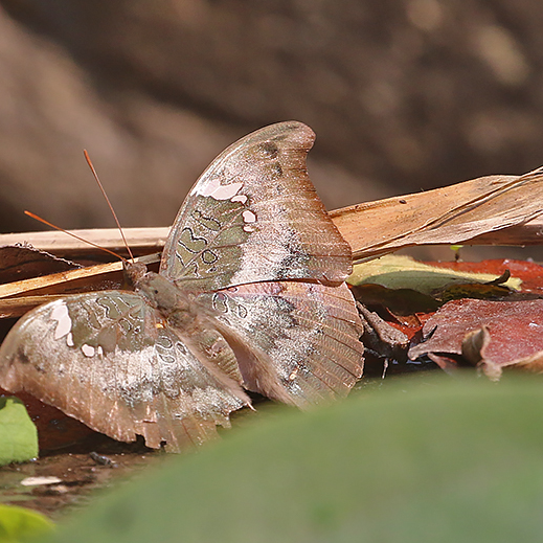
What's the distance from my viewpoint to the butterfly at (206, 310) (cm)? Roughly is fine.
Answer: 19
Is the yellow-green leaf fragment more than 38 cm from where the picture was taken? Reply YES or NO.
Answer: NO
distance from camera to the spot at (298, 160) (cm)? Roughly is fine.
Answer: 21
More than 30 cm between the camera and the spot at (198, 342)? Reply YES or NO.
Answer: NO
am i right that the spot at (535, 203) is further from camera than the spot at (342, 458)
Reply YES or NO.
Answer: YES
